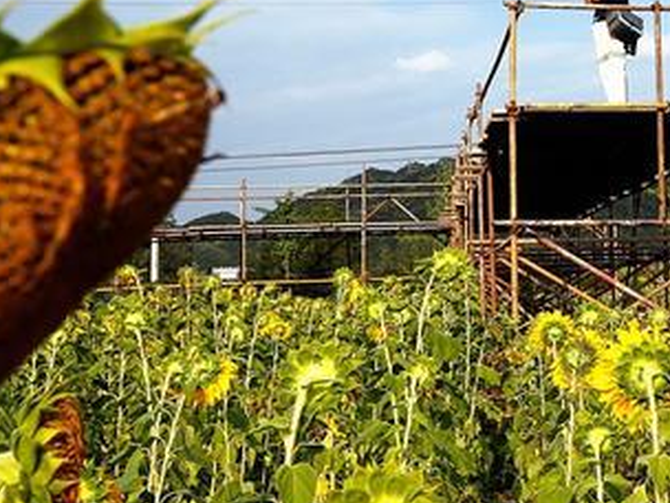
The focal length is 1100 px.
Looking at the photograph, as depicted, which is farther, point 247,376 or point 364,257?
point 364,257

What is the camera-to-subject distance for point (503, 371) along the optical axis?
30.8 ft

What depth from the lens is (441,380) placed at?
689 centimetres

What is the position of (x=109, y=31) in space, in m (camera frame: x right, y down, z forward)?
(-0.13, -0.12, 0.61)

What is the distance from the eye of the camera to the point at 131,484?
137 inches

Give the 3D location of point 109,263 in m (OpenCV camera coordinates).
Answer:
(-0.14, 0.01, 0.66)

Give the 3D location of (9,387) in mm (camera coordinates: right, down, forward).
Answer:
(-1424, 593, 4761)

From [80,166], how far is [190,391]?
12.7ft

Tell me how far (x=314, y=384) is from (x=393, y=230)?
19.6 m

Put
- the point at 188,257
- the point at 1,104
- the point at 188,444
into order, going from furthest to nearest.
the point at 188,257 → the point at 188,444 → the point at 1,104

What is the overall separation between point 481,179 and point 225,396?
1001 cm

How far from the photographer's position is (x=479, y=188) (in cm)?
1551

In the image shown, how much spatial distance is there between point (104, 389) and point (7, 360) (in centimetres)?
594

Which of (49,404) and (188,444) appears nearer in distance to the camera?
(49,404)

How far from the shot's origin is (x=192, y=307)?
9.60m

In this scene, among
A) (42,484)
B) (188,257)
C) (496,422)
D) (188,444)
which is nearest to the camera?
(42,484)

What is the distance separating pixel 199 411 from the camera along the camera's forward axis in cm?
525

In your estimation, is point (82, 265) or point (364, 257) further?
point (364, 257)

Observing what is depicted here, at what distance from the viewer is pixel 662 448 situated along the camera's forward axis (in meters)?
3.99

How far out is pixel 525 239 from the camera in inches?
511

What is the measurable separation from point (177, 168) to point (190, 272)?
9.12 m

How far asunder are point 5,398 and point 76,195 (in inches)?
145

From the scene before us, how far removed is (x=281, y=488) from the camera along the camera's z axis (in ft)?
9.57
